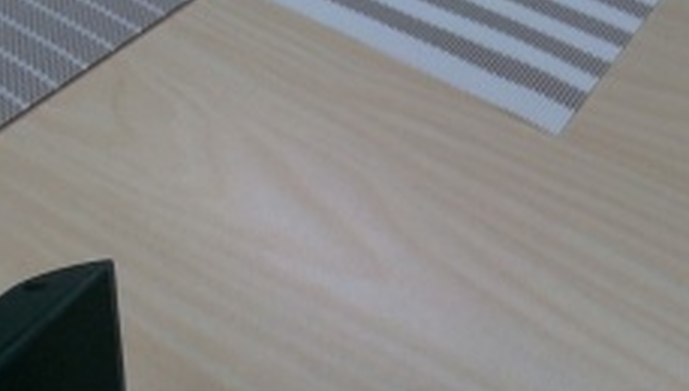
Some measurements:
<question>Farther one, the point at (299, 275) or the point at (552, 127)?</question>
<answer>The point at (552, 127)</answer>
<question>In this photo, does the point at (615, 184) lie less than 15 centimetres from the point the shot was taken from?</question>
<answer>No</answer>
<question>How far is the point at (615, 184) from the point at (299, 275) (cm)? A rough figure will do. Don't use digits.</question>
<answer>Eleven centimetres</answer>
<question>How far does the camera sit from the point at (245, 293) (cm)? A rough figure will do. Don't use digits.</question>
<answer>Eighteen centimetres</answer>
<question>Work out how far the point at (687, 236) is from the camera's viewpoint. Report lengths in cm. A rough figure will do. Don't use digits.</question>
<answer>Twenty centimetres</answer>
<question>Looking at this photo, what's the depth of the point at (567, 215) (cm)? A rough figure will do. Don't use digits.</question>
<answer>Twenty centimetres</answer>
